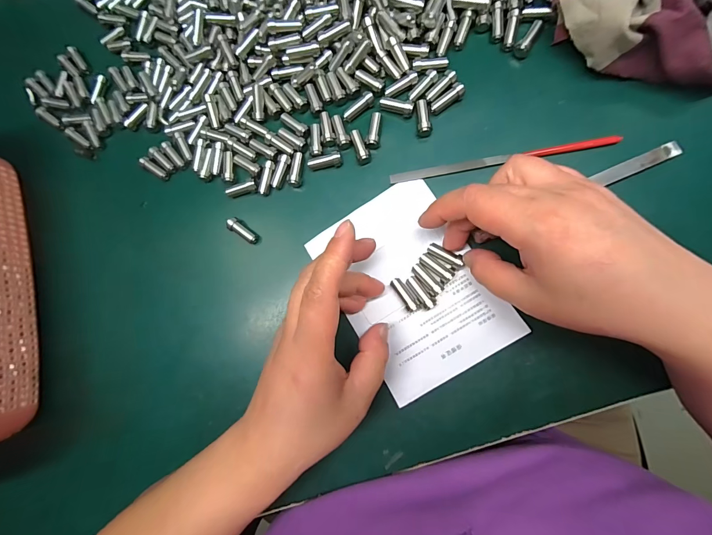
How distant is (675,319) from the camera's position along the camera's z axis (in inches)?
6.27

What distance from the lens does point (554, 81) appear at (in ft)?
0.822

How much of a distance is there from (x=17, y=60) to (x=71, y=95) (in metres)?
0.325

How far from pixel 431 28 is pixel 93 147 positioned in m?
0.304

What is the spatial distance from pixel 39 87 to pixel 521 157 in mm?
419

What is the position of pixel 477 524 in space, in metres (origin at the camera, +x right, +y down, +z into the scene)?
(0.071, 0.151, 0.205)

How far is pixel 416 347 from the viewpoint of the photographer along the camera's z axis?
0.814 ft

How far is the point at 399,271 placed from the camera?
251 mm

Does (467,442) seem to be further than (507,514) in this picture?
Yes

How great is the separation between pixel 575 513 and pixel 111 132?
444mm

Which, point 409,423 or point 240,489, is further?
point 409,423

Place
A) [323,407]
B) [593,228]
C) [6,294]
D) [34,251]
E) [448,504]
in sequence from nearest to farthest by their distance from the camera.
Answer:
[593,228] → [323,407] → [448,504] → [6,294] → [34,251]

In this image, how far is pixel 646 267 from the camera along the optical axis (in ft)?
0.528

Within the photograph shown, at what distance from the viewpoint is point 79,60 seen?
0.300 meters

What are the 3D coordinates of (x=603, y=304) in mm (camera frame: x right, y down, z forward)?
(119, 17, 167)

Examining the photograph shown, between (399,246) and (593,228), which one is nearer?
(593,228)

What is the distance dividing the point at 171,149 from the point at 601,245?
311 millimetres

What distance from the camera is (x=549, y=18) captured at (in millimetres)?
246

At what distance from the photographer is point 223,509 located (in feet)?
0.656

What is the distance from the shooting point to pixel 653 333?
0.165m

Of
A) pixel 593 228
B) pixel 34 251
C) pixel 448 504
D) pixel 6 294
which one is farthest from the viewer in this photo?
pixel 34 251

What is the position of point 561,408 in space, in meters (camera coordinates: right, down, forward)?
(0.137, 0.094, 0.232)

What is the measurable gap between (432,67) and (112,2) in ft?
0.982
